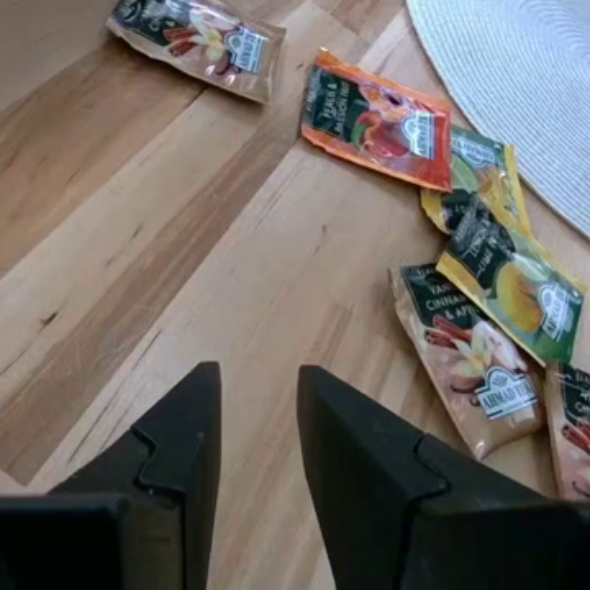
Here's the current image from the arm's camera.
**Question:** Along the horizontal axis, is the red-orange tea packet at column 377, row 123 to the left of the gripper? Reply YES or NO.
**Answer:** NO

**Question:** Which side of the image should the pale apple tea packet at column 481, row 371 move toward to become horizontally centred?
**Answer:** left

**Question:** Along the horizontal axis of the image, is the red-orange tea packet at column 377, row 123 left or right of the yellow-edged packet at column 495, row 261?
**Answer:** left

